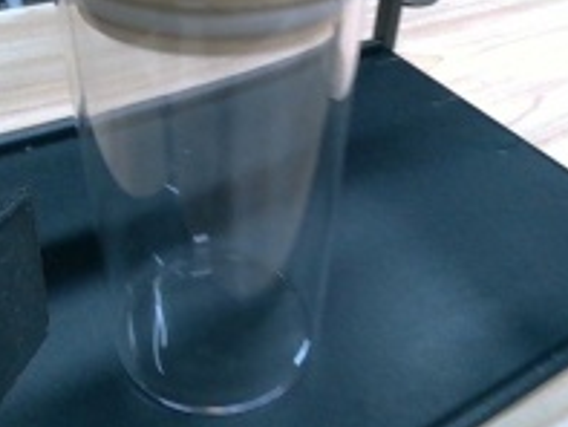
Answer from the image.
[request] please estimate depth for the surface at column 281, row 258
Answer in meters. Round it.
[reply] 0.15 m
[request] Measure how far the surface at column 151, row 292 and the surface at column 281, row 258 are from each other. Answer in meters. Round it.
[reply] 0.03 m
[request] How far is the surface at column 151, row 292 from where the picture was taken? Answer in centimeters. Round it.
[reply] 15 cm
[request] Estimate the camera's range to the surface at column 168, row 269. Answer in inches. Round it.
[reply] 6 in
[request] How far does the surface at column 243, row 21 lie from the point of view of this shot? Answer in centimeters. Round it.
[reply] 10 cm
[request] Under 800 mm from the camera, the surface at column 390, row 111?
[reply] yep
